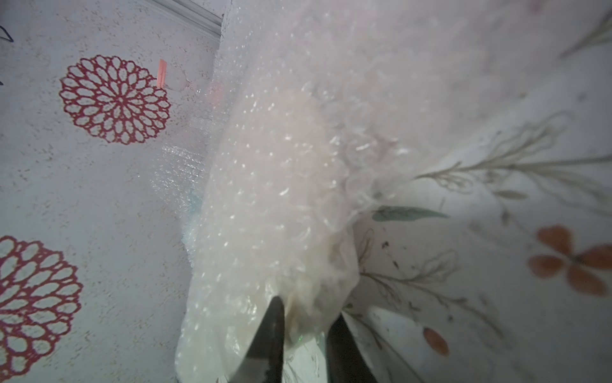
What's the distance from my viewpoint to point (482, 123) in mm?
66 millimeters
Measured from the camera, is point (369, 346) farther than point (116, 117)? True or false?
false
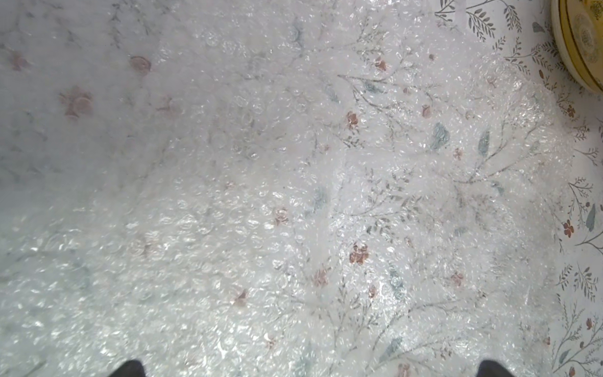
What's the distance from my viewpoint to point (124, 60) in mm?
190 millimeters
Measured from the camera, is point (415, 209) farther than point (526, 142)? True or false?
false
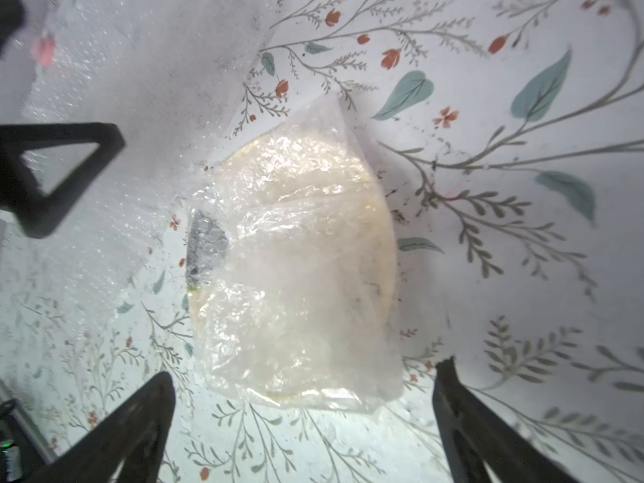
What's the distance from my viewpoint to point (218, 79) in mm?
227 millimeters
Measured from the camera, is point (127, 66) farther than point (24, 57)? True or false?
false
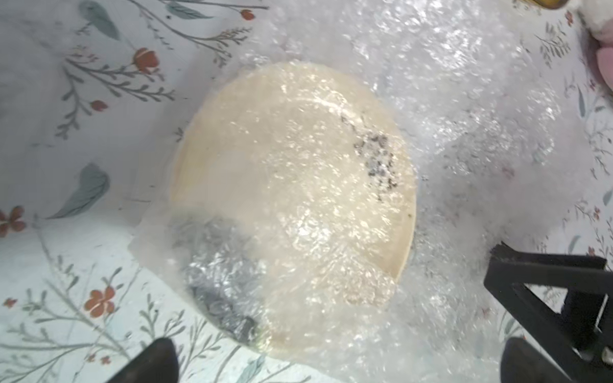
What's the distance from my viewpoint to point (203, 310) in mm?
189 millimeters
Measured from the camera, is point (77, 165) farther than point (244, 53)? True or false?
false
